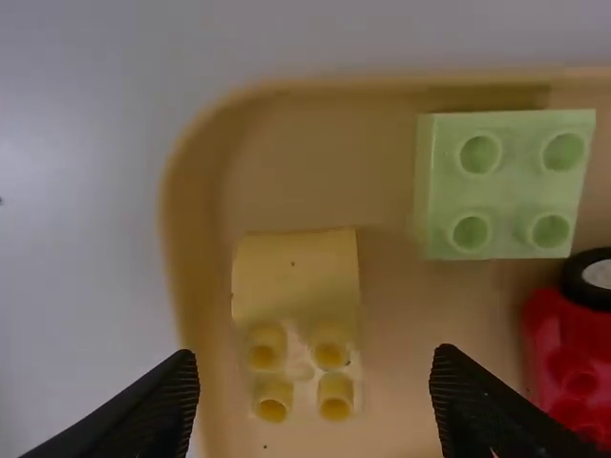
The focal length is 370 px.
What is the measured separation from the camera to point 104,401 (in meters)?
0.132

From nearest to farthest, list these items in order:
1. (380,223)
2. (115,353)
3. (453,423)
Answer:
(453,423) < (380,223) < (115,353)

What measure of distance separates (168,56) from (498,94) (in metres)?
0.083

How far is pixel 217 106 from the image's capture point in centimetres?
8.7

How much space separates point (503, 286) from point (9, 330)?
0.525 feet

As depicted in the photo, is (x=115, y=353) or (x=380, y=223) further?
(x=115, y=353)

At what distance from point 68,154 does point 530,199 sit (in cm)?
11.9

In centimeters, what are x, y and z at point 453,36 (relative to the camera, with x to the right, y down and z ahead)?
(3.4, -4.7, 8.9)

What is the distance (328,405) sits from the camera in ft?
0.303

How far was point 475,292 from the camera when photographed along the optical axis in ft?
0.357

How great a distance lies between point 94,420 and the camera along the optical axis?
2.36 inches

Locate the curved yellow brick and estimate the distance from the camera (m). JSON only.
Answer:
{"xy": [295, 276], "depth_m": 0.091}

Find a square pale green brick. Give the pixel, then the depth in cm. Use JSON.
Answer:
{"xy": [509, 186], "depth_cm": 7.8}

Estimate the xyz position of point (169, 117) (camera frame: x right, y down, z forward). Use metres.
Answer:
(-0.039, -0.031, 0.099)

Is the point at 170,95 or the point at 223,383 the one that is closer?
the point at 170,95

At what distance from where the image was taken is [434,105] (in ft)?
0.304

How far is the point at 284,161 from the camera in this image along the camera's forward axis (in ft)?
0.328

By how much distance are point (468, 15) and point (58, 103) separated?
0.108 metres

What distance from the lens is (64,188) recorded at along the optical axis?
10.8 centimetres
